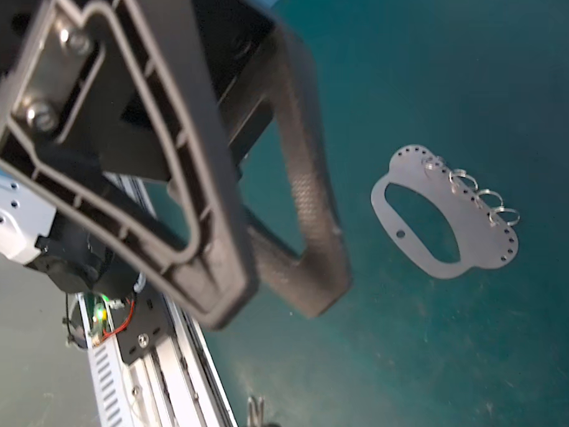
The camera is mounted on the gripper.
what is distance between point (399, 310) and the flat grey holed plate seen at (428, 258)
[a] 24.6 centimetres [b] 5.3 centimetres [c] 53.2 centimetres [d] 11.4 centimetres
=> b
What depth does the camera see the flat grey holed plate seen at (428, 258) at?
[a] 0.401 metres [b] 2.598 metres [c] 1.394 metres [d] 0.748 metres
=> a
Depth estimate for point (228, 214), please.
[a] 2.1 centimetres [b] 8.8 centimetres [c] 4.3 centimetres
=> b
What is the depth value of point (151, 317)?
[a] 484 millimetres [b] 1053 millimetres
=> a
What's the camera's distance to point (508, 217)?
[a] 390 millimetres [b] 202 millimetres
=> a
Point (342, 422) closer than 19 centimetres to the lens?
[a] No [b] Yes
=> a
